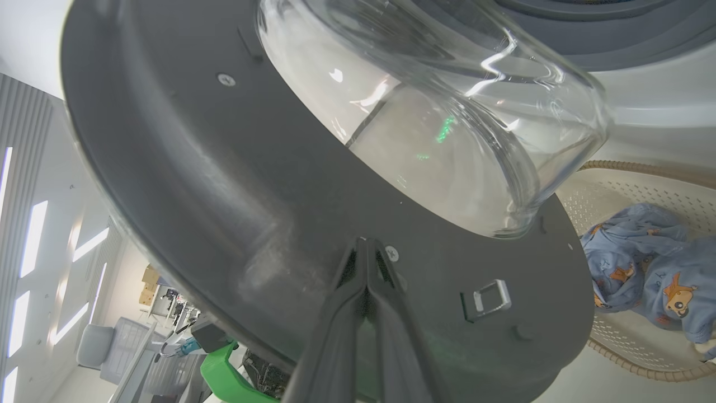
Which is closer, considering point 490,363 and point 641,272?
point 490,363

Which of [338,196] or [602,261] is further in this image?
[602,261]

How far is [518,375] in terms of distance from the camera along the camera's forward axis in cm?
13.0

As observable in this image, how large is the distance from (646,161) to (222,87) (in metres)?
0.511

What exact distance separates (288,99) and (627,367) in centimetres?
55.8

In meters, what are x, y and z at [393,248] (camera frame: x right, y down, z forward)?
(0.018, 0.023, 0.131)

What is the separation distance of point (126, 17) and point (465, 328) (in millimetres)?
211

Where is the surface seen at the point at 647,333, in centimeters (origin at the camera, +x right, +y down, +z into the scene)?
(41.1, 19.0, 36.2)

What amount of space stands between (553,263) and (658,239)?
29.9 cm

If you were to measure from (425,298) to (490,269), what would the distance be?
0.184 feet

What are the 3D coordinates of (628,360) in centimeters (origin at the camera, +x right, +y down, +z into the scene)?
(39.1, 23.2, 37.0)

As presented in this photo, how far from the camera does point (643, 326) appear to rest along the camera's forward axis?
0.368 metres

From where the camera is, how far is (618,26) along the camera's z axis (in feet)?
0.781

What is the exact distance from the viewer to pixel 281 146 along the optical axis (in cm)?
13.1

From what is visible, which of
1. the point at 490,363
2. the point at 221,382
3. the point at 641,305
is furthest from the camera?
the point at 641,305

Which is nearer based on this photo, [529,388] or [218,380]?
[529,388]

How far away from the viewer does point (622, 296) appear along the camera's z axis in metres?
0.350

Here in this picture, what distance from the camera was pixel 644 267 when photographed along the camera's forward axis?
0.352 m

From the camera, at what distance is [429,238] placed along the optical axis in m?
0.148

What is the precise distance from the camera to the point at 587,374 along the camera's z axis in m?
0.405

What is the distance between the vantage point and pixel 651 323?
1.115 ft

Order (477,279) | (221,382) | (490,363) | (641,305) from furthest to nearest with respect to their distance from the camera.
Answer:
(641,305), (221,382), (477,279), (490,363)

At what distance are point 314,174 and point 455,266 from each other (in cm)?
8.8
